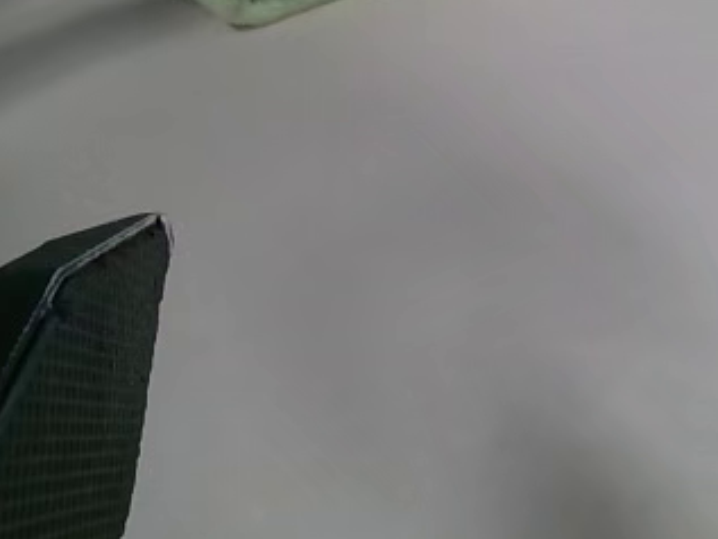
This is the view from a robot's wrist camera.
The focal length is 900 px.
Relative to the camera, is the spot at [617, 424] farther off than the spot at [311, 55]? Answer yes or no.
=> no
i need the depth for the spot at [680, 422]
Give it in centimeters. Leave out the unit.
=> 19.4
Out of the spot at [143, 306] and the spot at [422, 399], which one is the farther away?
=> spot at [422, 399]
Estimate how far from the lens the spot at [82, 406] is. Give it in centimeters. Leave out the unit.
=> 7.6
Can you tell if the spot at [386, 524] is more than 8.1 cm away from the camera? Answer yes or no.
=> yes
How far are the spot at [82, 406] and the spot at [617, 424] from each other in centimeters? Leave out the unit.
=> 14.7
